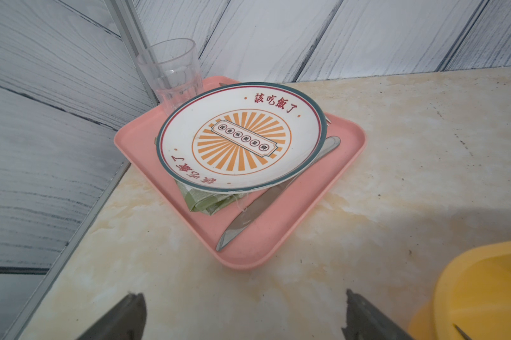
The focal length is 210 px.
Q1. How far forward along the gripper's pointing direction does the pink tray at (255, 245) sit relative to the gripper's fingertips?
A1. around 80 millimeters

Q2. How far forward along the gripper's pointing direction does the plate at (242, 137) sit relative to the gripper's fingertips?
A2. around 187 millimeters

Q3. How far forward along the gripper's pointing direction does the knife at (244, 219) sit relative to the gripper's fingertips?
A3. around 101 millimeters

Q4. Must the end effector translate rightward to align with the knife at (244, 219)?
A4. yep

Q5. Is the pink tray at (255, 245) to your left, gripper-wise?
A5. nope

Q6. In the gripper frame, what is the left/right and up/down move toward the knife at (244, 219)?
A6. right: 10 millimeters / down: 39 millimeters

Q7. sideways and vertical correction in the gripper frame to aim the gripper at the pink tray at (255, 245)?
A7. right: 19 millimeters / down: 50 millimeters

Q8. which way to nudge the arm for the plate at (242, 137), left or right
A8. right

